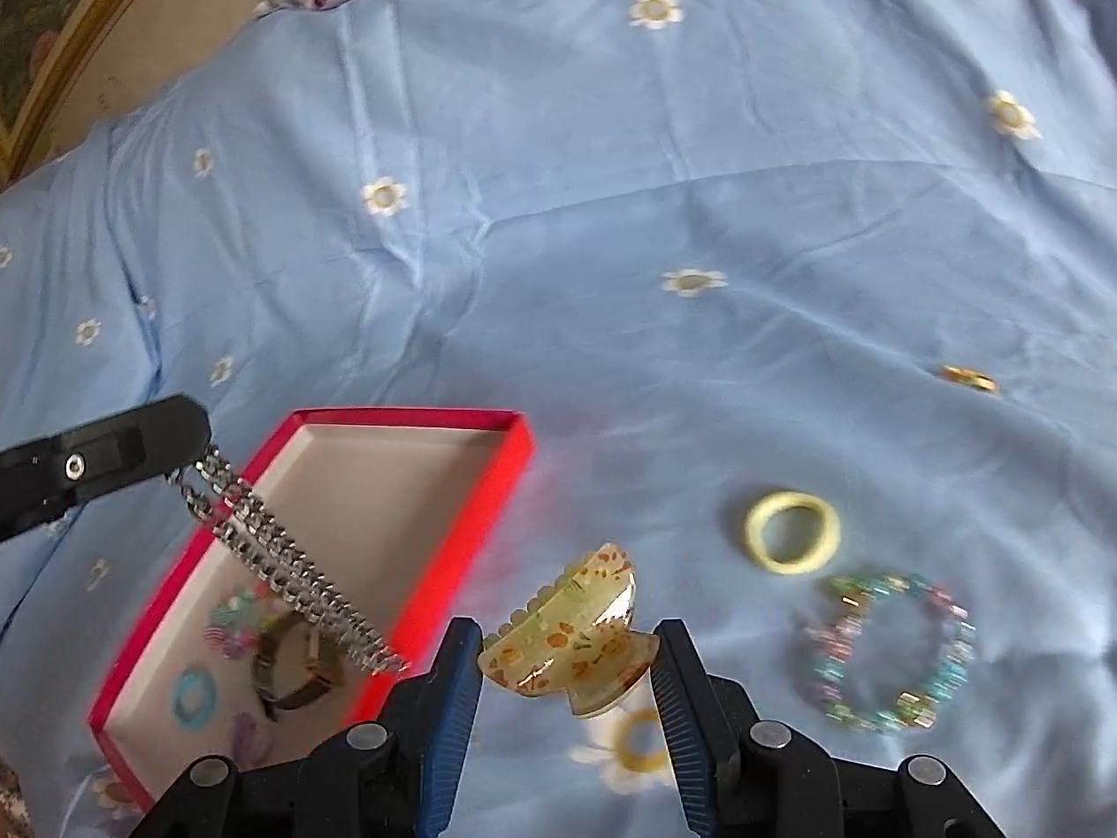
Q1. Tell me if the yellowish hair clip @ 573,641 would slide into a 0.02 metres opening without touching the sides.
A1. No

Q2. Find the depth of the red-rimmed shallow cardboard box @ 391,497.
A2. Roughly 0.318 metres

